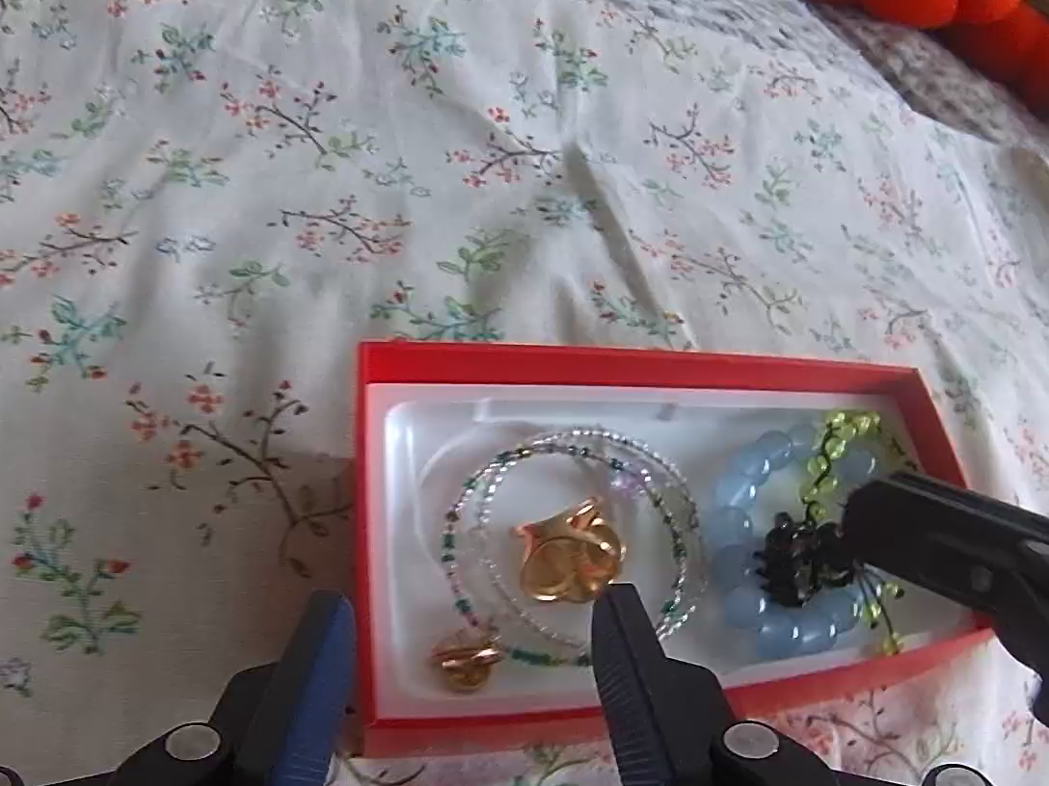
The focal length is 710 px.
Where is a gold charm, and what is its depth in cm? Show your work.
Pixel: (572, 557)
Endpoints: (520, 578), (620, 538)
Size in the image = √((620 − 520)² + (578 − 538)²) = 108 px
Actual size ≈ 2.6 cm
Distance = focal length × actual size / size in the image = 710 × 2.6 / 108 = 17.1 cm
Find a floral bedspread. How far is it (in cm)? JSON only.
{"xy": [57, 248], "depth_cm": 23.6}
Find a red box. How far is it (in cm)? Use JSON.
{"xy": [480, 726], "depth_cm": 12.9}
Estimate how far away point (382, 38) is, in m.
0.334
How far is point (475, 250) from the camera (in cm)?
28.4
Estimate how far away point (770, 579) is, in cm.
16.9
